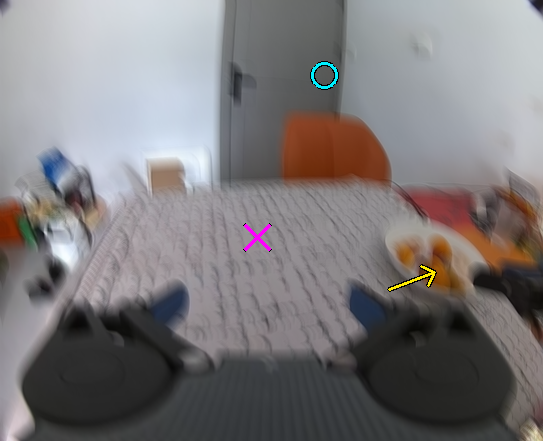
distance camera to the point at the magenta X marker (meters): 0.404
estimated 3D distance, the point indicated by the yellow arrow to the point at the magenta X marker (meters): 0.276
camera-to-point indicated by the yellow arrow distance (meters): 0.291
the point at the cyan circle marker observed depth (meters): 1.575
